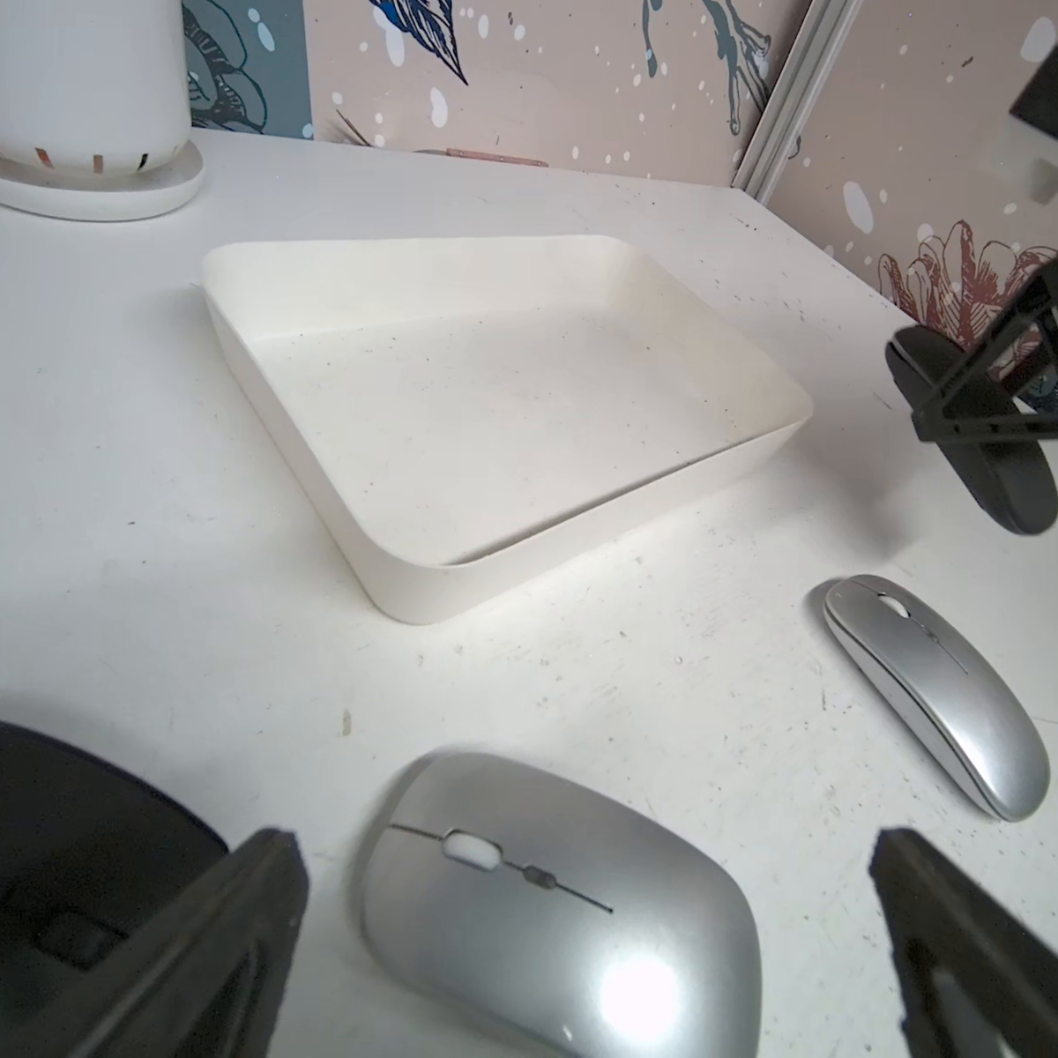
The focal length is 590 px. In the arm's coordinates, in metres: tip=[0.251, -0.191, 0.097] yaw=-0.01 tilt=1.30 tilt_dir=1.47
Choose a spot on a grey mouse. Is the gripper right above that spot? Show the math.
Grey mouse: pixel (545, 909)
Spot straight below the gripper: (501, 962)
Gap right in the picture ≈ 0.010 m
Gap up in the picture ≈ 0.011 m
Picture right, in the arm's axes = (cos(yaw), sin(yaw)) = (cos(-0.01), sin(-0.01)) = (1.000, -0.010)
Picture up, in the arm's axes = (-sin(yaw), cos(yaw)) = (0.010, 1.000)
Move = gap right × picture right + gap up × picture up = 0.010 × (1.000, -0.010) + 0.011 × (0.010, 1.000) = (0.010, 0.011) m
New position = tip + move = (0.251, -0.191) + (0.010, 0.011) = (0.261, -0.180) m
Length of the move = √(0.010² + 0.011²) = 0.015 m
Lined up (within 0.02 m)? 0.015 < 0.02, so yes
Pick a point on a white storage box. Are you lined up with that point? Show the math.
White storage box: pixel (504, 394)
Spot straight below the gripper: (501, 962)
Gap right in the picture ≈ -0.023 m
Gap up in the picture ≈ 0.237 m
Picture right, in the arm's axes = (cos(yaw), sin(yaw)) = (cos(-0.01), sin(-0.01)) = (1.000, -0.010)
Picture up, in the arm's axes = (-sin(yaw), cos(yaw)) = (0.010, 1.000)
Move = gap right × picture right + gap up × picture up = -0.023 × (1.000, -0.010) + 0.237 × (0.010, 1.000) = (-0.021, 0.237) m
New position = tip + move = (0.251, -0.191) + (-0.021, 0.237) = (0.230, 0.046) m
Length of the move = √((-0.021)² + 0.237²) = 0.238 m
Lined up (within 0.02 m)? 0.238 ≥ 0.02, so no
